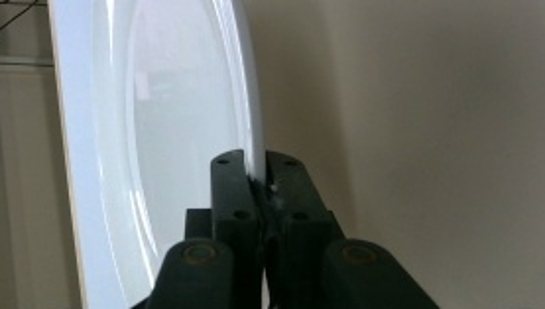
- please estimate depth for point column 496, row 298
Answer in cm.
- 14.7cm
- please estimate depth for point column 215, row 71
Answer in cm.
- 17.4cm
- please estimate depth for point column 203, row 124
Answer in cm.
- 18.7cm
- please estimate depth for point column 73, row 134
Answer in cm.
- 45.5cm
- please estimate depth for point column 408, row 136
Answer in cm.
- 16.7cm
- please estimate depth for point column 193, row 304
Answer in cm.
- 6.0cm
